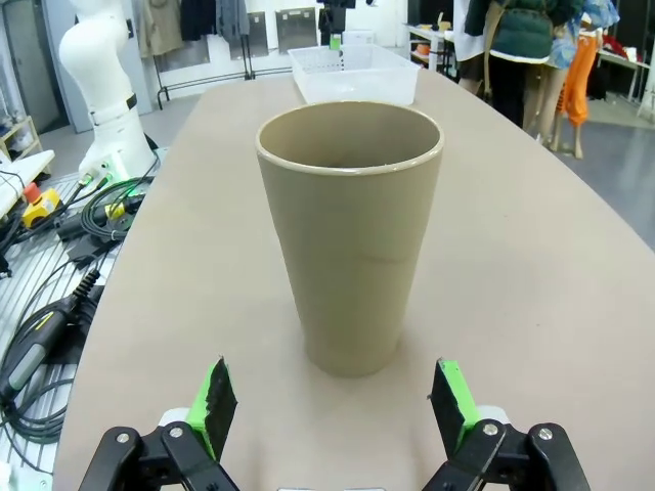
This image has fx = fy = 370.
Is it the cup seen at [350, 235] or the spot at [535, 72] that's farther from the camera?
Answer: The spot at [535, 72], by depth.
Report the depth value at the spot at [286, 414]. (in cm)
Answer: 22.3 cm or so.
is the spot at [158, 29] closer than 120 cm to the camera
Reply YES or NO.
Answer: NO
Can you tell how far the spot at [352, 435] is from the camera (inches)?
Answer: 8.3 in, roughly.
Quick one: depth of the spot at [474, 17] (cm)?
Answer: 153.3 cm from the camera.
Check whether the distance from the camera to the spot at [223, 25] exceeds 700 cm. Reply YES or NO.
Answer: NO
